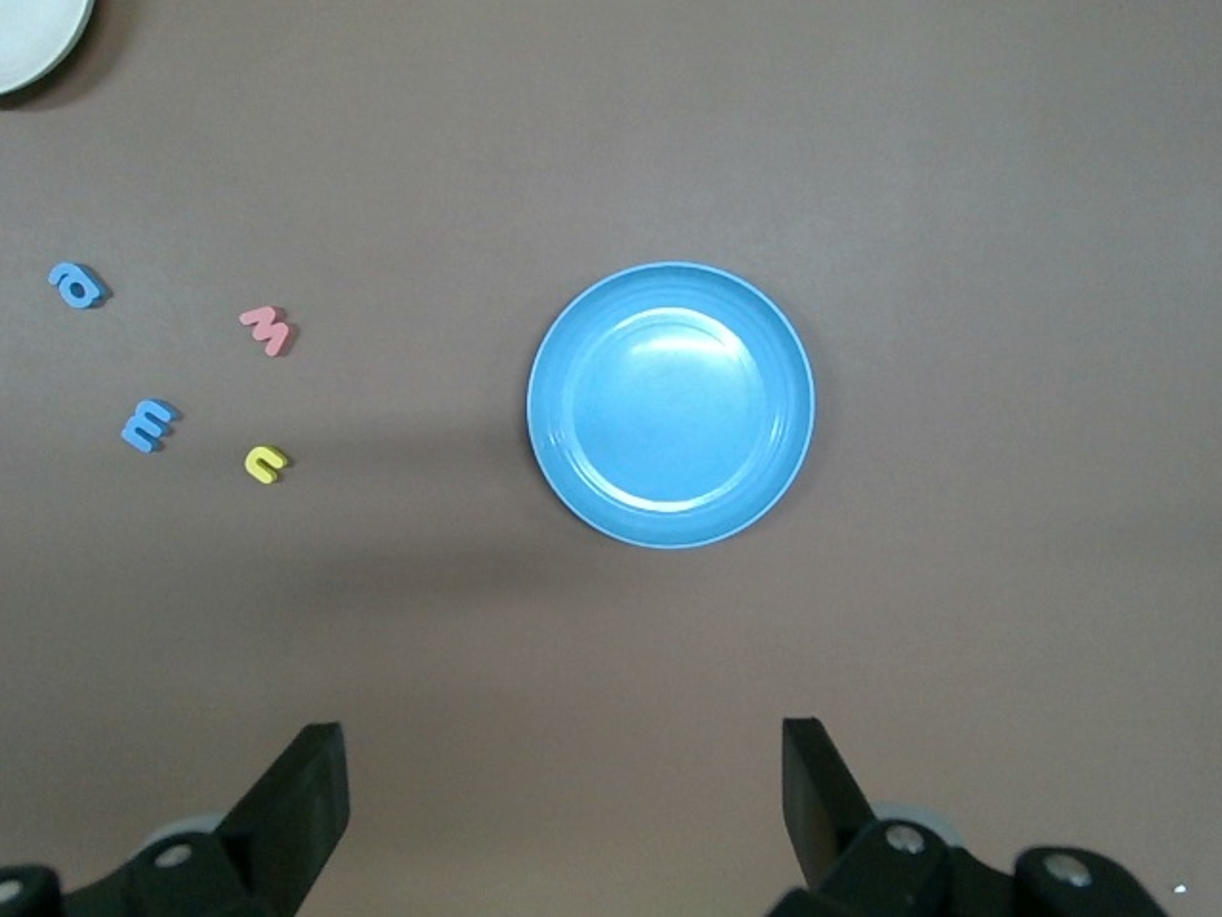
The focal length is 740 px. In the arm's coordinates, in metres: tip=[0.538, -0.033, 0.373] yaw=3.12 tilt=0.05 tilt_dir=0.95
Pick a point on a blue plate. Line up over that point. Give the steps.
Blue plate: pixel (673, 383)
Going straight down, the gripper lands at: (609, 464)
Gap right in the image ≈ 0.046 m
Gap up in the image ≈ 0.057 m
Image right, in the arm's axes = (cos(yaw), sin(yaw)) = (cos(3.12), sin(3.12)) = (-1.000, 0.022)
Image up, in the arm's axes = (-sin(yaw), cos(yaw)) = (-0.022, -1.000)
Move = gap right × image right + gap up × image up = 0.046 × (-1.000, 0.022) + 0.057 × (-0.022, -1.000) = (-0.047, -0.056) m
Target = tip + move = (0.538, -0.033) + (-0.047, -0.056) = (0.491, -0.089) m
Distance to move = √((-0.047)² + (-0.056)²) = 0.073 m
Already lined up (within 0.02 m)? 0.073 ≥ 0.02, so no
